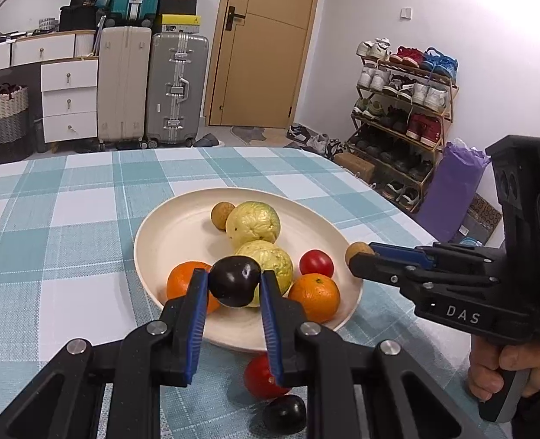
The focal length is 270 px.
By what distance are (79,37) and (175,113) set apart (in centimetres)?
85.8

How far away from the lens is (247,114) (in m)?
2.456

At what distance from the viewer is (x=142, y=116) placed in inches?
60.18

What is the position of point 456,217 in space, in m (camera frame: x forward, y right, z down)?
(1.430, 1.234, 0.000)

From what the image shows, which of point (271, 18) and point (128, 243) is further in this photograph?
point (271, 18)

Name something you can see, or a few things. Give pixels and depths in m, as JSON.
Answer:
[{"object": "cream plate", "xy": [171, 240], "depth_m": 0.252}, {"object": "red tomato", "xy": [263, 378], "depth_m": 0.144}, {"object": "shoe rack", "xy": [401, 109], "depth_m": 1.727}, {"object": "small brown fruit", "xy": [222, 211], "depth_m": 0.285}, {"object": "dark plum", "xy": [233, 280], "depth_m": 0.117}]

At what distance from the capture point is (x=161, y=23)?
1328 mm

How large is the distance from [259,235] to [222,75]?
2.287 metres

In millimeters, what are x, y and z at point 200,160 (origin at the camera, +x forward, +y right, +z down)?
(443, -119, -102)

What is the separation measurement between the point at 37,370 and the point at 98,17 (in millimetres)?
2015

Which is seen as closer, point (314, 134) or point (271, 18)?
point (271, 18)

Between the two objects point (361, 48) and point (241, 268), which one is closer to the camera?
point (241, 268)

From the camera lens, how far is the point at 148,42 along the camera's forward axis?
1267 mm

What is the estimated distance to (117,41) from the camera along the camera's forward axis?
3.778 ft

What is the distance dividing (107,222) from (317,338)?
265mm

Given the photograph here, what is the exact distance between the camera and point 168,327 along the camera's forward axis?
0.074m

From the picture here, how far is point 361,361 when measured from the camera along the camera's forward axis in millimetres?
68

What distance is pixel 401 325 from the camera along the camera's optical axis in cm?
23.9
